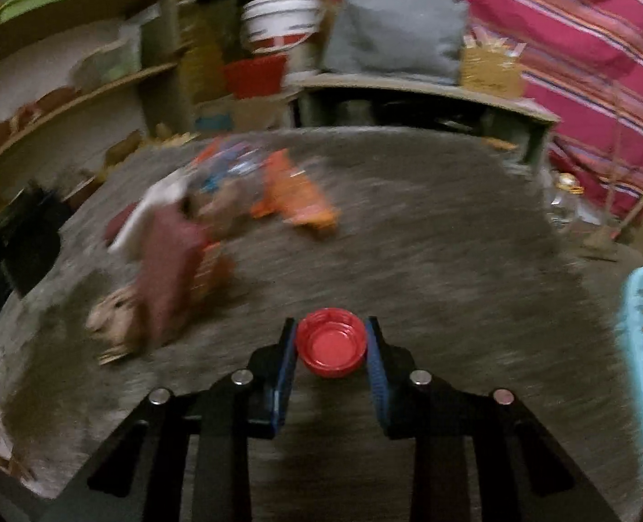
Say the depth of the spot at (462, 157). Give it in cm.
33.9 centimeters
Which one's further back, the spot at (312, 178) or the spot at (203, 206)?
the spot at (312, 178)
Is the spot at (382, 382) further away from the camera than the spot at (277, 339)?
no
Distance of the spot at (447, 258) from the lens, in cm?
20.7 centimeters
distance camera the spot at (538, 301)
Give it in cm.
16.3 centimeters
